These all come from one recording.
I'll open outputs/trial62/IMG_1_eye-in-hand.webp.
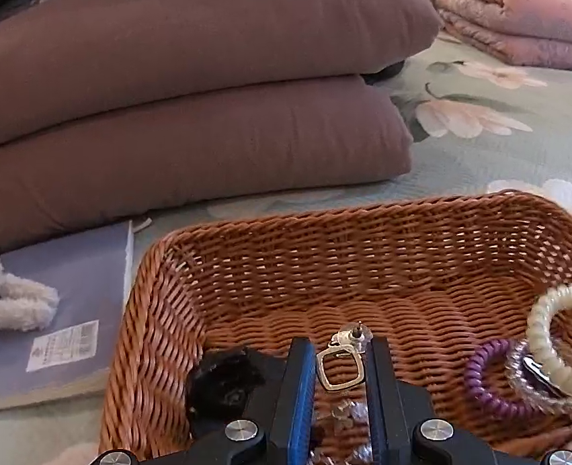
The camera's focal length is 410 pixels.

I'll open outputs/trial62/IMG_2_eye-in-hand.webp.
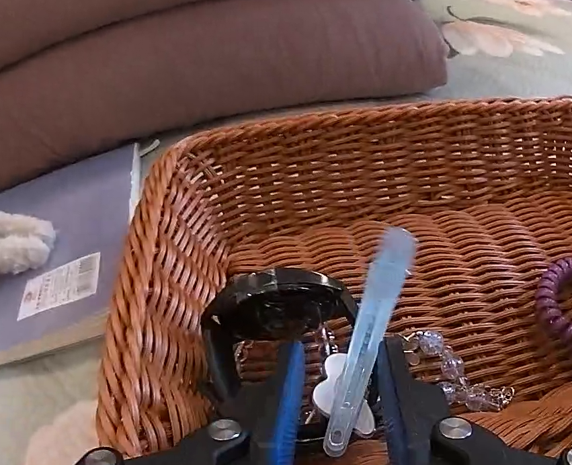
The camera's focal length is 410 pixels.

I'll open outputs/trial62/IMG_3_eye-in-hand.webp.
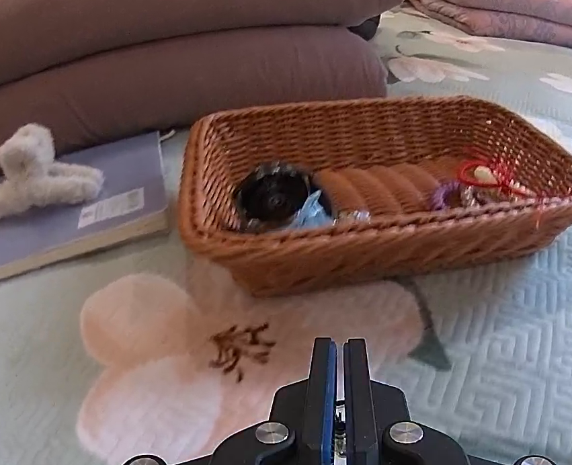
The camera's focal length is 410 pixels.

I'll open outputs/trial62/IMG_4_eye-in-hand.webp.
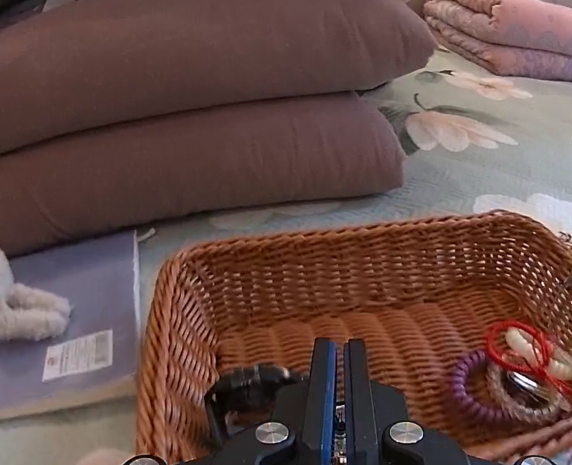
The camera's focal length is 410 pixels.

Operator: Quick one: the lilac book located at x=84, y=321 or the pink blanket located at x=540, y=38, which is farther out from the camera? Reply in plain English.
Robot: The farther one is the pink blanket.
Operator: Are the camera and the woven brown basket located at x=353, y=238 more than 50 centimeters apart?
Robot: no
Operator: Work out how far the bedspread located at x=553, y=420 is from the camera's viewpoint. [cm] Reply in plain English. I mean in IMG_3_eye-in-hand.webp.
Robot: 16.8 centimeters or so.
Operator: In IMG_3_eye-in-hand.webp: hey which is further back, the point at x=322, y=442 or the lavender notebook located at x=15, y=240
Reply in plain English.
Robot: The lavender notebook located at x=15, y=240, I'd say.
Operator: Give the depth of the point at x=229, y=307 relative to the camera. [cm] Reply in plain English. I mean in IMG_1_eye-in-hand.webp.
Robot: 27.5 centimeters.
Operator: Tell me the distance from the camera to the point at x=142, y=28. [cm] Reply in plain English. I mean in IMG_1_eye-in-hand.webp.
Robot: That's 31.2 centimeters.
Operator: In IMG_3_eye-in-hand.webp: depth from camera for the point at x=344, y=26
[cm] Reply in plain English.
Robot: I'd say 49.3 centimeters.
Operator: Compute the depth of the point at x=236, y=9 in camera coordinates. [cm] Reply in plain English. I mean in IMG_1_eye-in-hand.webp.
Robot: 32.5 centimeters.
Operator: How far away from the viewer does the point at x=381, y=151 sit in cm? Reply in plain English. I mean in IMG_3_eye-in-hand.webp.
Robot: Looks like 36.2 centimeters.
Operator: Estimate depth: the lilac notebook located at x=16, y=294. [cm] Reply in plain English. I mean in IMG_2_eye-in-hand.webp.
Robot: The camera is 22.3 centimeters from the lilac notebook located at x=16, y=294.
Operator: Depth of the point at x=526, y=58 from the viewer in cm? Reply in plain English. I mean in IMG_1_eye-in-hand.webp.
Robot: Depth: 84.3 centimeters.
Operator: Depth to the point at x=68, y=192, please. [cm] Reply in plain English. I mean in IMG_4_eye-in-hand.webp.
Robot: 35.7 centimeters, roughly.
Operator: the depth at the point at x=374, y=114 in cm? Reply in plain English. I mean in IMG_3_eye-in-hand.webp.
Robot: Close to 35.5 centimeters.
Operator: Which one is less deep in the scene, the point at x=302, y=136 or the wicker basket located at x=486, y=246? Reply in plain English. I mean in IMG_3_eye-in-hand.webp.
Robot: The wicker basket located at x=486, y=246 is the nearer one.
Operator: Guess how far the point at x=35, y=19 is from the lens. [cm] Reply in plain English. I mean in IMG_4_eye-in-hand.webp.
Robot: Maybe 32.2 centimeters.
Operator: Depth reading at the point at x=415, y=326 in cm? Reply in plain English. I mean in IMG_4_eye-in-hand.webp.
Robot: Approximately 27.6 centimeters.
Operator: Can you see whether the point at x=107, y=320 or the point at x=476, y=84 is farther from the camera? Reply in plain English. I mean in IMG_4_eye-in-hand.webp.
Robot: My answer is the point at x=476, y=84.
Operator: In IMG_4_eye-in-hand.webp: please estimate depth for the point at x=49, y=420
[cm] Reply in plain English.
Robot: I'd estimate 23.8 centimeters.
